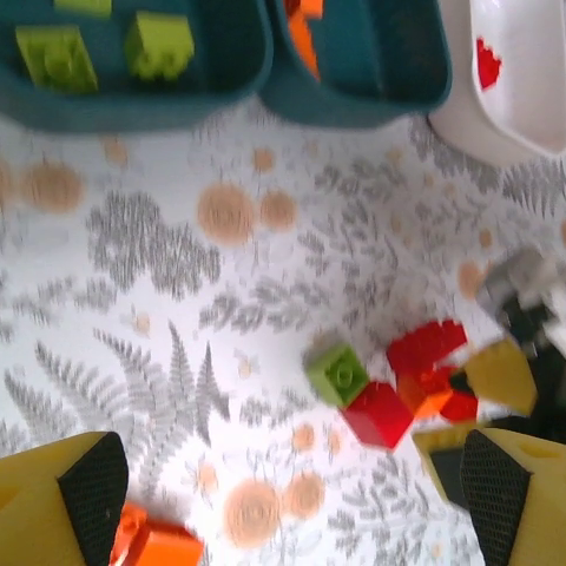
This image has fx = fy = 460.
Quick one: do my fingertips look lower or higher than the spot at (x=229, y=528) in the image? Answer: Higher
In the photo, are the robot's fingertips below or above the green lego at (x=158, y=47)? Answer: Below
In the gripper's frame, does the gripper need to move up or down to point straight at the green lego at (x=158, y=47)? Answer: Up
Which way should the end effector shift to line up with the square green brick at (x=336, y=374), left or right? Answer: Right
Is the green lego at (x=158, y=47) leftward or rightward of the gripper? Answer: Left
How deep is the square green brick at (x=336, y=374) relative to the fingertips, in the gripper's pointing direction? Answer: 18.7 cm
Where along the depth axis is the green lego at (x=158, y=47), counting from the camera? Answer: 26.4 cm
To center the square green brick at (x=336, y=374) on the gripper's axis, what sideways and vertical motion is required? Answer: Right 3.3 cm / down 12.2 cm
